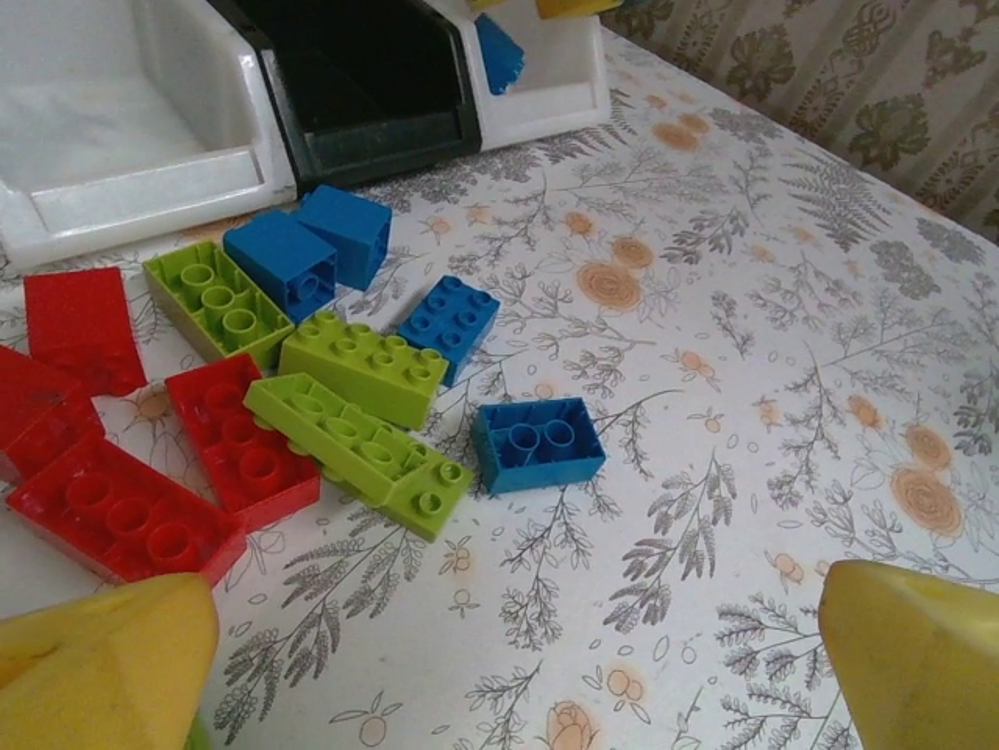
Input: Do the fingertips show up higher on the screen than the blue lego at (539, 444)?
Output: No.
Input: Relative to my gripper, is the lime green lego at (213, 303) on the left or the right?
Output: Left.
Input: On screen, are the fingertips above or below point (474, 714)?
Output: Above.
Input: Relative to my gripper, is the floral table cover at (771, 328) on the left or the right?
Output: Right.
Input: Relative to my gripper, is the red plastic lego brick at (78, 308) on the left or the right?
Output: Left.
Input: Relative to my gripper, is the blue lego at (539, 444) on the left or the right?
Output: Right.
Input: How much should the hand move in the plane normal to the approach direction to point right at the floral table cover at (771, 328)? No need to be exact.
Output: Right: 16 cm, down: 6 cm.
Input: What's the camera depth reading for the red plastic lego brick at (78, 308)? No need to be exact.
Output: 22 cm.
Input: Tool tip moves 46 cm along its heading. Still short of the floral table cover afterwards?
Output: No.
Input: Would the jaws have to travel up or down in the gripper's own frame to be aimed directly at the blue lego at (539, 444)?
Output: Down.
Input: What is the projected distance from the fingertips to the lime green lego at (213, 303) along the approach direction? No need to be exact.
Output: 18 cm.
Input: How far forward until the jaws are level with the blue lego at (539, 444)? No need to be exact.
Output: 15 cm.
